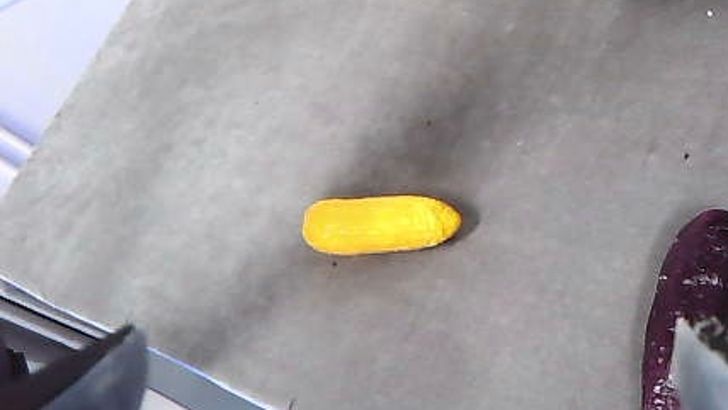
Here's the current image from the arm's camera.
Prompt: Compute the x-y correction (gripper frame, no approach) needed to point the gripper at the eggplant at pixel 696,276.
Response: 154 mm to the right, 126 mm down

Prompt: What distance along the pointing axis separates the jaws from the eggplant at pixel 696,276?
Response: 269 mm

